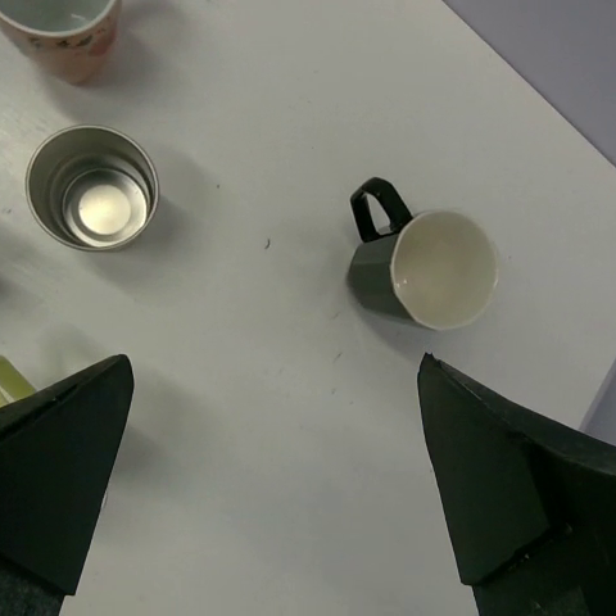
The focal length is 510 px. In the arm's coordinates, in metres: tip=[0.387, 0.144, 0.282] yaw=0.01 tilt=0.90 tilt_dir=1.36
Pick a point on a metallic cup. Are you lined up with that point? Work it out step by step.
Metallic cup: pixel (91, 180)
Where the gripper would land if lowered straight down: (200, 325)
Gap right in the picture ≈ -0.083 m
Gap up in the picture ≈ 0.112 m
Picture right, in the arm's axes = (cos(yaw), sin(yaw)) = (cos(0.01), sin(0.01)) = (1.000, 0.010)
Picture up, in the arm's axes = (-sin(yaw), cos(yaw)) = (-0.010, 1.000)
Move = gap right * picture right + gap up * picture up = -0.083 * (1.000, 0.010) + 0.112 * (-0.010, 1.000) = (-0.084, 0.111) m
New position = tip + move = (0.387, 0.144) + (-0.084, 0.111) = (0.303, 0.255) m
Length of the move = sqrt((-0.084)^2 + 0.111^2) = 0.139 m
Lined up (within 0.02 m)? 0.139 >= 0.02, so no
